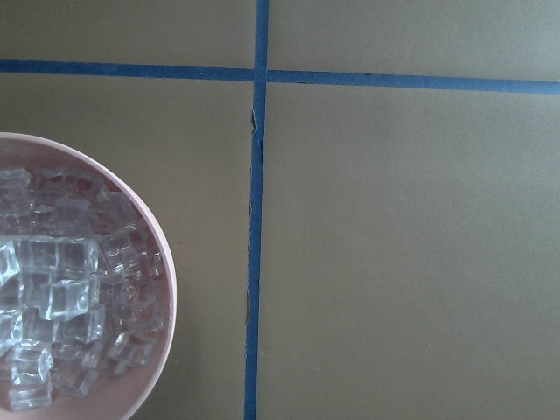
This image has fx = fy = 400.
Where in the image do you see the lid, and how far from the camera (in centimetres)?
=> not found
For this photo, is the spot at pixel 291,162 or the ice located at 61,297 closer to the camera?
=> ice located at 61,297
